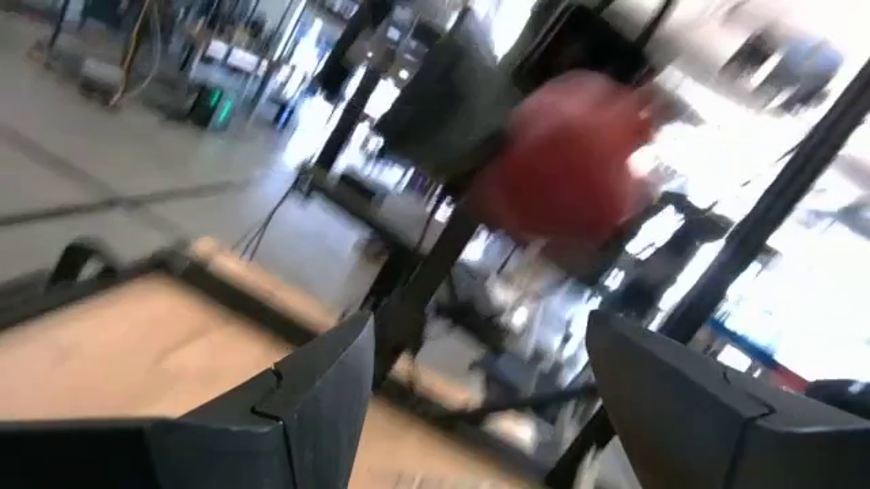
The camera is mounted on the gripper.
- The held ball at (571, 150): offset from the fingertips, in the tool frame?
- right 2.2 centimeters, up 4.2 centimeters, forward 1.1 centimeters
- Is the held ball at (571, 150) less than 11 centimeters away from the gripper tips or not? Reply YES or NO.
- YES
